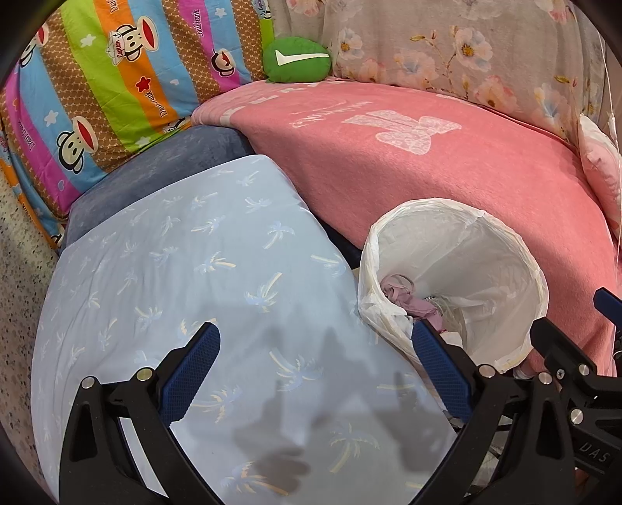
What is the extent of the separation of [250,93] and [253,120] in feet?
1.349

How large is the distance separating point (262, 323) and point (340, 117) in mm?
483

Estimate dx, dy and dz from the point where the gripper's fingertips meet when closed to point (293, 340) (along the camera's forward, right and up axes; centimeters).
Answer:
(8.6, -2.1, -4.8)

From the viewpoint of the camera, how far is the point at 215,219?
0.353 m

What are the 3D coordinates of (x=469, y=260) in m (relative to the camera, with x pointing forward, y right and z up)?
(0.336, 0.252, -0.010)

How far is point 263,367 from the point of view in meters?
0.200

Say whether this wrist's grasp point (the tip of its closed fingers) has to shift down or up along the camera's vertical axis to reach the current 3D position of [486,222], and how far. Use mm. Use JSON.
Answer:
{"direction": "up", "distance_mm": 80}

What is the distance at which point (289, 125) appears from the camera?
20.02 inches

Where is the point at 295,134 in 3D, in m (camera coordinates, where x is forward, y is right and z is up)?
(0.493, -0.048, 0.270)

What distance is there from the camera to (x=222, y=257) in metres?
0.297

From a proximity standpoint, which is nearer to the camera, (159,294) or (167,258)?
(159,294)

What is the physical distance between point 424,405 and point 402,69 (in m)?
1.115

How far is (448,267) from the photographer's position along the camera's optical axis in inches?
14.64

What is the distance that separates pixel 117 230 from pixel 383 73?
3.784ft

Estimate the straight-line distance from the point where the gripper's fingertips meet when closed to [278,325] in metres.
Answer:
0.111

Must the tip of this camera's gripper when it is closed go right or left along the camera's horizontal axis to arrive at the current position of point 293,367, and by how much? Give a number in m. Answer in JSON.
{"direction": "left", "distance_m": 0.020}

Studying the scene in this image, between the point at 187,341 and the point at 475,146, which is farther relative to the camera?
the point at 475,146

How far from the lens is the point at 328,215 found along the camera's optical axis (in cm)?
56.5

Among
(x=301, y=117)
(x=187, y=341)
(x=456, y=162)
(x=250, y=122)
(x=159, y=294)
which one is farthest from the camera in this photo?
(x=250, y=122)

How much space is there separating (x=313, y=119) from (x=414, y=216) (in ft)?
1.153

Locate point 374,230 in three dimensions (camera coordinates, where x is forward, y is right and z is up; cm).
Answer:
(27.5, 6.8, 2.8)

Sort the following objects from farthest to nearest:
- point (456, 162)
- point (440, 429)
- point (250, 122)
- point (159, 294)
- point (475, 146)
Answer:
point (250, 122)
point (475, 146)
point (456, 162)
point (159, 294)
point (440, 429)

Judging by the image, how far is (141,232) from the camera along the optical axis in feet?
1.176

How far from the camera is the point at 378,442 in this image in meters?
0.145

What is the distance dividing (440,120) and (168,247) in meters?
0.663

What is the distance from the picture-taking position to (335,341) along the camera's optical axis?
21.2cm

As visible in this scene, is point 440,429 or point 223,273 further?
point 223,273
